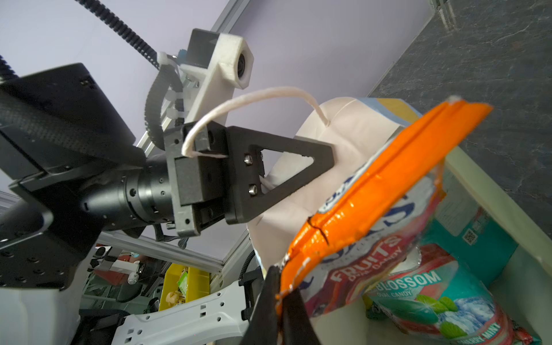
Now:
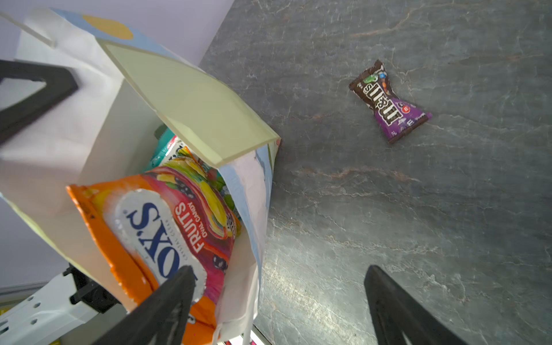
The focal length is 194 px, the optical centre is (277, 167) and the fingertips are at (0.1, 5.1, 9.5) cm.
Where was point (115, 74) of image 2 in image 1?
[368, 152]
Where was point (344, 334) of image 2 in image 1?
out of view
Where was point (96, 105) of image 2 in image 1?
[340, 181]
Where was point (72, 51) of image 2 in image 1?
[339, 129]
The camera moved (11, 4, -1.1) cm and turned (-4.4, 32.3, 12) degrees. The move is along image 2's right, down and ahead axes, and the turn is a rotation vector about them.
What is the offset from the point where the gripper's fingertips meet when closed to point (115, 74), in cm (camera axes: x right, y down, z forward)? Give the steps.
Match in image 1: (368, 152)
Lens distortion: small
Without the rotation = (368, 152) rotated by (4.4, -32.3, -12) degrees = (247, 132)
Shift in x = 247 − 115 = 132 px
Pixels from centre = 247 − 277 = -30 px
Depth = (focal length × move right − pixels from centre × move ahead) / shift = (194 × 11 − (-30) × (-1.1)) / 132 = (2134 − 33) / 132 = 2101 / 132 = 15.9 cm
Right of the camera ≈ -13.3 cm
Down from the camera ≈ -7.2 cm
Offset = (right, down, depth) − fingertips = (-13.3, -7.2, 15.9) − (0.1, 5.1, 9.5) = (-13.4, -12.3, 6.4) cm
If I closed now, would that point be between the fingertips? no
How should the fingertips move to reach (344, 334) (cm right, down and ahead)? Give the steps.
Match in image 1: out of view, so can't triangulate
Estimated depth ≈ 25.7 cm
Right of the camera ≈ 8.9 cm
Down from the camera ≈ 20.6 cm
Offset = (right, down, depth) − fingertips = (8.9, 20.6, 25.7) − (0.1, 5.1, 9.5) = (8.8, 15.5, 16.2) cm
If I closed now, would that point be between the fingertips? no
